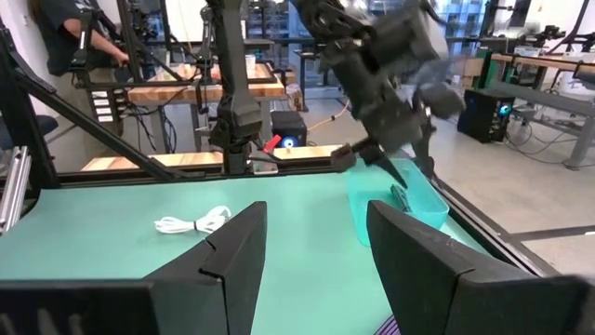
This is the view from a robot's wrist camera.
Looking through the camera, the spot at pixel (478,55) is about 3596 mm away.
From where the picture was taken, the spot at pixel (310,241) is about 442 mm away.
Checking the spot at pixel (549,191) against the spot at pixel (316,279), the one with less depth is the spot at pixel (316,279).
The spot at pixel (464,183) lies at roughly 2255 mm from the camera.
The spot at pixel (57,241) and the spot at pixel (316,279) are 382 mm apart.
